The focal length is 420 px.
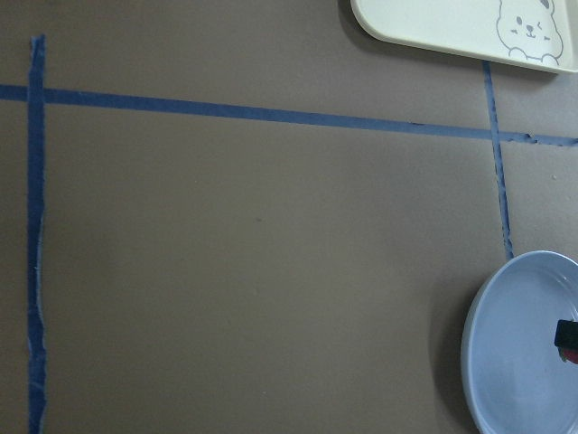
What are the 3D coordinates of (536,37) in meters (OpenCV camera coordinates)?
(0.272, -0.200, 0.459)

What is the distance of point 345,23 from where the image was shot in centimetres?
37.0

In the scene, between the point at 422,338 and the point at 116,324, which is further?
the point at 422,338

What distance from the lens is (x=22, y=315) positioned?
25.3 centimetres

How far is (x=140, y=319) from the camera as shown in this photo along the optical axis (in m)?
0.278

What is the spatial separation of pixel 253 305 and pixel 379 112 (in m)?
0.200

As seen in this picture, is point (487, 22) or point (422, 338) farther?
point (487, 22)

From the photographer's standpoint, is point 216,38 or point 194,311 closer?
point 194,311

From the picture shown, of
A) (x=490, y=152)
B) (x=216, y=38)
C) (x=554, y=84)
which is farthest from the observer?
(x=554, y=84)

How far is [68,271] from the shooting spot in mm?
266

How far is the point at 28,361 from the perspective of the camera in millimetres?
251

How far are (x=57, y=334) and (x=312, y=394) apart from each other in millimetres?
180

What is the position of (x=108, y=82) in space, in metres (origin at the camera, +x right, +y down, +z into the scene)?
(-0.125, -0.094, 0.290)

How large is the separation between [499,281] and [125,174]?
0.333 metres

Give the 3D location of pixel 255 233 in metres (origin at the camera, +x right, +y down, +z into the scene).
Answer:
(-0.026, 0.011, 0.314)

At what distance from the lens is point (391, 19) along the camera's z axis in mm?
382

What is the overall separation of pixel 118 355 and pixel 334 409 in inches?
6.40

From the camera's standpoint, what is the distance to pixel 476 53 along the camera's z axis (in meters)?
0.408

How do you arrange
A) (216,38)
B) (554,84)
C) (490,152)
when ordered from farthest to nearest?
1. (554,84)
2. (490,152)
3. (216,38)

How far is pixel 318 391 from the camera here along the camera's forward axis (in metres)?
0.317

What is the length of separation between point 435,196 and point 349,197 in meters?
0.091

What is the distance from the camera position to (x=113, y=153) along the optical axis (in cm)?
28.5

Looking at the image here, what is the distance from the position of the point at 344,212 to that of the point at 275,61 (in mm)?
135
